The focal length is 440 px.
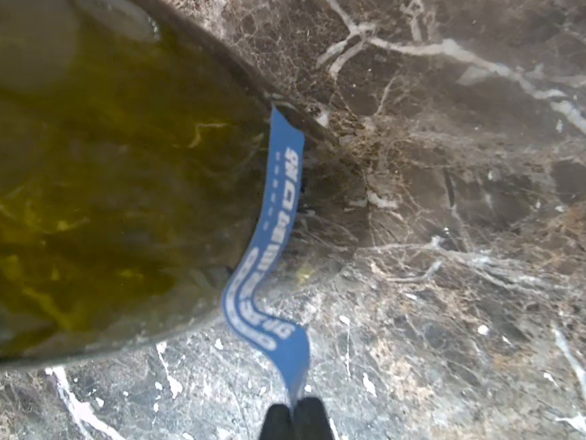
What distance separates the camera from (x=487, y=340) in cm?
19.5

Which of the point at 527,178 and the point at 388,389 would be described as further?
the point at 388,389

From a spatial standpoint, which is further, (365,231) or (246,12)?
(246,12)

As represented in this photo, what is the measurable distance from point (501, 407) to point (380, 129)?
12.4cm

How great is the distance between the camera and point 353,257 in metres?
0.215

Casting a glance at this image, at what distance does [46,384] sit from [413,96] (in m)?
0.265

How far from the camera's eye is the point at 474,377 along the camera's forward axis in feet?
0.648

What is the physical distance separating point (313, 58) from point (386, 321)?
127 millimetres

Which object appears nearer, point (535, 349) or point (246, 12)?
point (535, 349)

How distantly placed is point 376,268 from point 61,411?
0.680 ft

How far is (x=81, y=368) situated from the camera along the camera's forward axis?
271 mm

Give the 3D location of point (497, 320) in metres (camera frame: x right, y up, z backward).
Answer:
(0.087, -0.039, -0.194)

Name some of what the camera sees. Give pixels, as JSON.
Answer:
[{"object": "blue label", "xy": [271, 253]}]

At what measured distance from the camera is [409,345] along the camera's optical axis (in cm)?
20.7

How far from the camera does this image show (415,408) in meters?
0.206

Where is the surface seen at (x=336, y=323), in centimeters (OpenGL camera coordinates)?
(2.1, -4.5, -21.8)

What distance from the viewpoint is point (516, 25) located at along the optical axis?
19.1cm

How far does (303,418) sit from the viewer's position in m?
0.090
